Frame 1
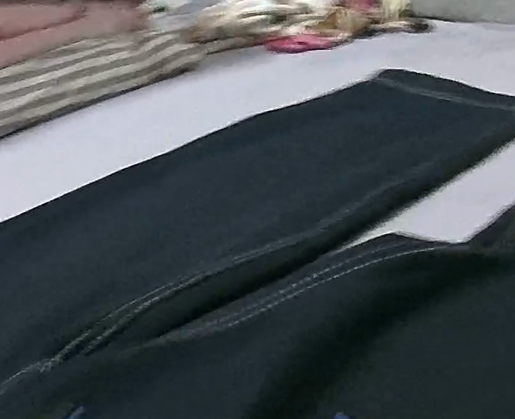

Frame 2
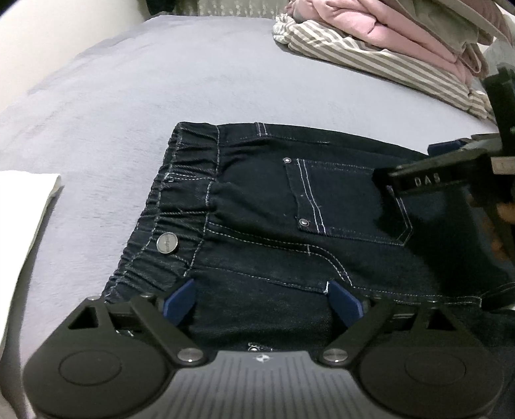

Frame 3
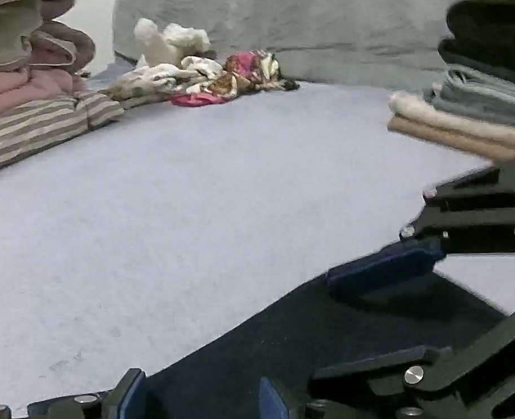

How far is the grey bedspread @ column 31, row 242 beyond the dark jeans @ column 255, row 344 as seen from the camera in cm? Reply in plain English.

The camera's distance to the grey bedspread @ column 31, row 242 is greater than its distance to the dark jeans @ column 255, row 344 by 17.5 centimetres.

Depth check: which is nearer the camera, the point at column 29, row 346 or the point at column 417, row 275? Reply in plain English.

Measured from the camera, the closer of the point at column 29, row 346 and the point at column 417, row 275 is the point at column 417, row 275.

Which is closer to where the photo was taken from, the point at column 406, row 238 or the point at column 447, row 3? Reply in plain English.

Between the point at column 406, row 238 and the point at column 447, row 3, the one closer to the camera is the point at column 406, row 238.

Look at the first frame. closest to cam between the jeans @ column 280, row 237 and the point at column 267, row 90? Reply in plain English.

Of the jeans @ column 280, row 237 and the point at column 267, row 90, nearest the camera position is the jeans @ column 280, row 237.

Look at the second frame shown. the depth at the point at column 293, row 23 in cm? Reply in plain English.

The point at column 293, row 23 sits 56.1 centimetres from the camera.

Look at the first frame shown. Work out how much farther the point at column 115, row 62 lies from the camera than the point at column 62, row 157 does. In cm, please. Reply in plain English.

The depth gap between the point at column 62, row 157 and the farther point at column 115, row 62 is 23.8 centimetres.

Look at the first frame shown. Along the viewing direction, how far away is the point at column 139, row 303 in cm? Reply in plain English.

The camera sees the point at column 139, row 303 at a depth of 27.9 centimetres.

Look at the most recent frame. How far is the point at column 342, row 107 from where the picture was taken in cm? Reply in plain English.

The distance from the camera to the point at column 342, row 107 is 74.3 centimetres.

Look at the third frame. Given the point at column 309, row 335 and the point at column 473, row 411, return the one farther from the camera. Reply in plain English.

Measured from the camera, the farther of the point at column 309, row 335 and the point at column 473, row 411 is the point at column 309, row 335.

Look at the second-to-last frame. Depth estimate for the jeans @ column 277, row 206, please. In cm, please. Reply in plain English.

Seen from the camera, the jeans @ column 277, row 206 lie at a depth of 18.5 centimetres.

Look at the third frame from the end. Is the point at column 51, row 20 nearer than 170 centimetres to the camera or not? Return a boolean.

true

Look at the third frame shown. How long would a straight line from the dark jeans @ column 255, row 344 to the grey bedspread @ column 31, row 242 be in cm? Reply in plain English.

The distance from the dark jeans @ column 255, row 344 to the grey bedspread @ column 31, row 242 is 27.5 centimetres.

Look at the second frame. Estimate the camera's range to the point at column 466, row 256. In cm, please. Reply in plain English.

From where the picture was taken, the point at column 466, row 256 is about 17.2 centimetres away.

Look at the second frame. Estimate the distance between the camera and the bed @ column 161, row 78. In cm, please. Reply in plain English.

In camera coordinates, the bed @ column 161, row 78 has a depth of 38.7 centimetres.

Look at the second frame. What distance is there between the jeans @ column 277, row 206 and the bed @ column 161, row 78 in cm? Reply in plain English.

Taking depth into account, the jeans @ column 277, row 206 and the bed @ column 161, row 78 are 37.2 centimetres apart.

